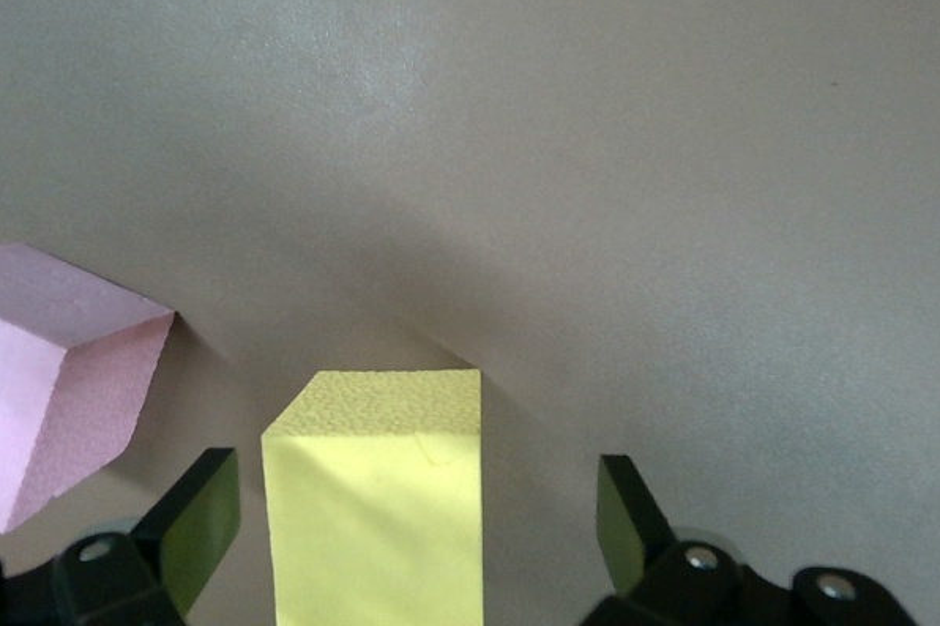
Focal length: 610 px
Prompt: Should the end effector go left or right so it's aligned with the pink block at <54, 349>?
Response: left

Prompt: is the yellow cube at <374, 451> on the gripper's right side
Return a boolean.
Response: false

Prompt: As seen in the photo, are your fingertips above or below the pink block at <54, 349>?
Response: below

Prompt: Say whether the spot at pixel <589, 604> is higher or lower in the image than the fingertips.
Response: lower

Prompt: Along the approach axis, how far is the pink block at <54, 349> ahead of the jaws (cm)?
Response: about 0.6 cm

